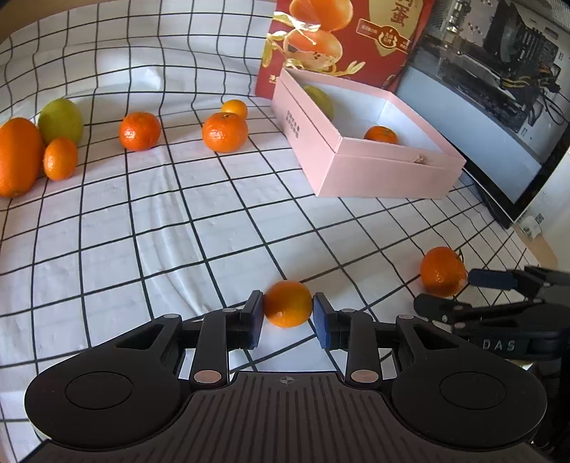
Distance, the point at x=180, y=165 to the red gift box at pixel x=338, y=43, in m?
0.282
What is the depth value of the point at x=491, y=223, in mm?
324
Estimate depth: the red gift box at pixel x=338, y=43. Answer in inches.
12.1
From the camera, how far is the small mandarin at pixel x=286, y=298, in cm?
13.4
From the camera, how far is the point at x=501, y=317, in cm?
11.7
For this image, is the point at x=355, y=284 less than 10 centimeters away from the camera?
nope
